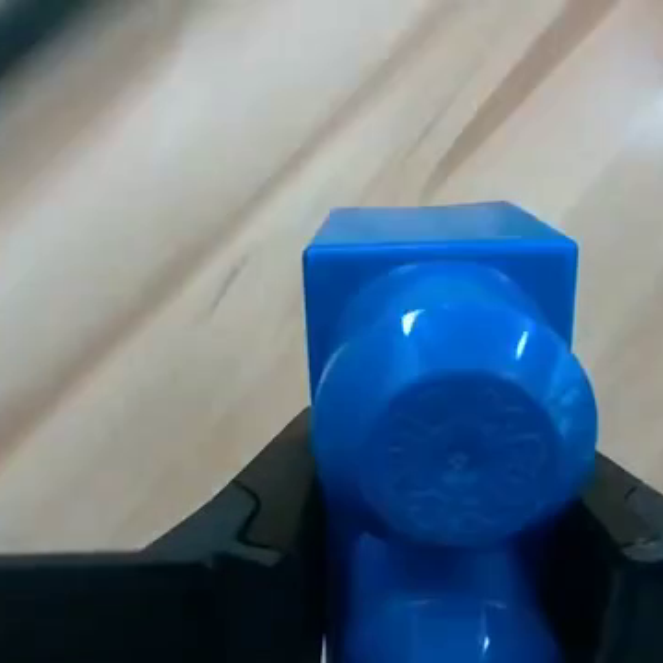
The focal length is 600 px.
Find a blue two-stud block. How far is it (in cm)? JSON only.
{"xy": [455, 406], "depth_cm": 6.1}
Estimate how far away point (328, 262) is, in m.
0.074
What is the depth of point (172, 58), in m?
0.225
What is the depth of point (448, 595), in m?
0.067
